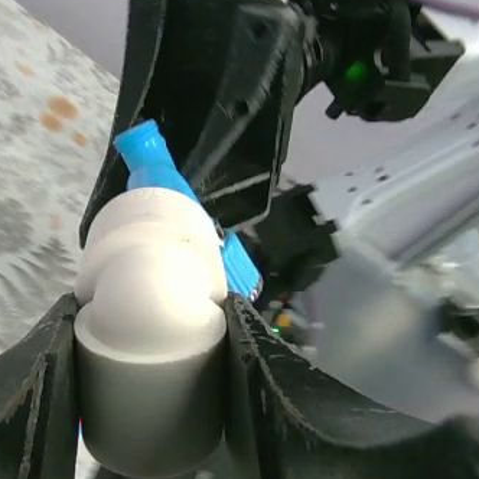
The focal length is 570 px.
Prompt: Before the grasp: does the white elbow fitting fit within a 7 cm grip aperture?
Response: Yes.

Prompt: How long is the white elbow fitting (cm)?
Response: Roughly 6.9 cm.

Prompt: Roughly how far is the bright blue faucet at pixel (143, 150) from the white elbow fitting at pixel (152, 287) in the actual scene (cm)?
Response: Roughly 10.4 cm.

